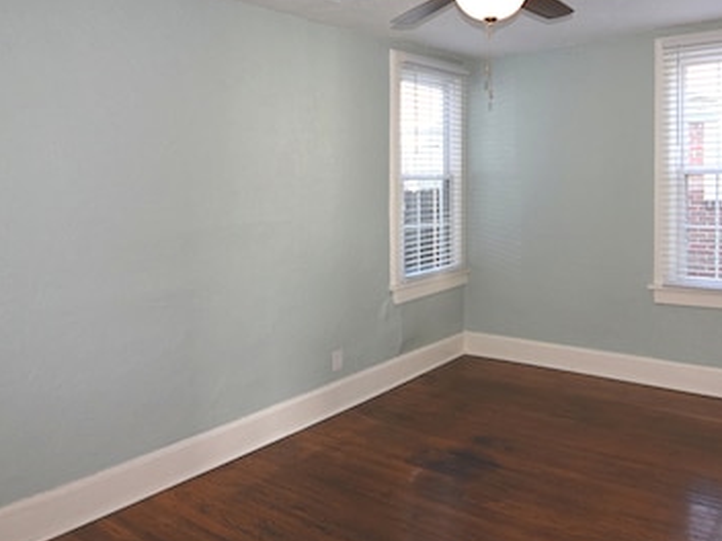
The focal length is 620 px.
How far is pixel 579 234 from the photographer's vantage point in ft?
14.6

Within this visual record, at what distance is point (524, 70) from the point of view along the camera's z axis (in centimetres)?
458

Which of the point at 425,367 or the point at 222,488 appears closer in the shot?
the point at 222,488

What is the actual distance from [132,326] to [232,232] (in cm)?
70

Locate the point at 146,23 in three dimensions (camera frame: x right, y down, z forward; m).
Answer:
(-0.99, -1.16, 2.96)

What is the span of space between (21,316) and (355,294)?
6.44 feet

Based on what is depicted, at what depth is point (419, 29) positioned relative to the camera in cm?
389

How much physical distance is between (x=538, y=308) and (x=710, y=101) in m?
1.94

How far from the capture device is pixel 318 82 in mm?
3761

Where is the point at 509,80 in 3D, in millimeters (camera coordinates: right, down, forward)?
(1179, -1499, 4674)

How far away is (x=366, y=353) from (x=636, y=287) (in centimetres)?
195

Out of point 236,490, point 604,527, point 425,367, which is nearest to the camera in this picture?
point 604,527

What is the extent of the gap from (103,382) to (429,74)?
300 cm

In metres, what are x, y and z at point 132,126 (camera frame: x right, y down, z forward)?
(-1.03, -0.68, 2.96)

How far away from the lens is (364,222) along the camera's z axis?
4.17 m

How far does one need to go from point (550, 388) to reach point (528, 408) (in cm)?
43

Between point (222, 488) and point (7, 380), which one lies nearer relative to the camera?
point (7, 380)

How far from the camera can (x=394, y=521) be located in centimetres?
276

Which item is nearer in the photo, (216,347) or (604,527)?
(604,527)

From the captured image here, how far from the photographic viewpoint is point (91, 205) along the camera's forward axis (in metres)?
2.87

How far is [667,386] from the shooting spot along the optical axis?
4.13 m

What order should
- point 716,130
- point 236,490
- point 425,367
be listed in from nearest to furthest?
point 236,490
point 716,130
point 425,367

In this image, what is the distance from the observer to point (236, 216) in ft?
11.3
